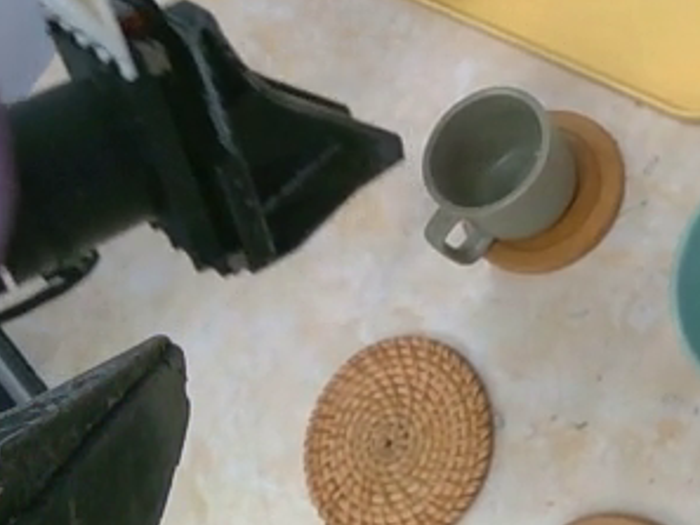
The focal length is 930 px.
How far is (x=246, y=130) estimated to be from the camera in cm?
33.8

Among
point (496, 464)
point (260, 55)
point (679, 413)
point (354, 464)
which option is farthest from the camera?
point (260, 55)

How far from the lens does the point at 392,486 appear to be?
18.01 inches

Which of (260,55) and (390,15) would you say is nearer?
(390,15)

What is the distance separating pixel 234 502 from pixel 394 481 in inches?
4.08

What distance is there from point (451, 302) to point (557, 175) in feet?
0.314

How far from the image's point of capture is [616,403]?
0.411 metres

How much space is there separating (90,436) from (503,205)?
1.039 feet

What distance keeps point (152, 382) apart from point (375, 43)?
18.45 inches

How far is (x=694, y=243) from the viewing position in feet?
1.141

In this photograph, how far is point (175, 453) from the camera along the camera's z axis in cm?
15.0

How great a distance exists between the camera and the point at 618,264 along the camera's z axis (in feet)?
1.424

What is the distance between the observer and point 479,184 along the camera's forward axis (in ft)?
1.532

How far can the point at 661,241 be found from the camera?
42.5 centimetres

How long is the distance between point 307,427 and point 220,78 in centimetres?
24.2

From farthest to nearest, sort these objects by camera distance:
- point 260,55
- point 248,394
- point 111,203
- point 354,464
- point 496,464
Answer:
point 260,55 > point 248,394 > point 354,464 > point 496,464 > point 111,203

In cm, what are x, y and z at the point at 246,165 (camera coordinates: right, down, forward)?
(-3.6, -3.5, 33.6)

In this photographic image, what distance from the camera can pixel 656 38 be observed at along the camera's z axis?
1.514 ft

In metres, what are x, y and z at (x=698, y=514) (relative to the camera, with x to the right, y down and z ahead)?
(0.146, 0.106, 0.375)

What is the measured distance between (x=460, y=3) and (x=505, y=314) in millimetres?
201

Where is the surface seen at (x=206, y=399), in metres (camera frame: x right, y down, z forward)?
(-0.081, 0.078, 0.553)

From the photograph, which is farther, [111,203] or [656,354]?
[656,354]

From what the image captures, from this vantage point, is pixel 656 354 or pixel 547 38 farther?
pixel 547 38
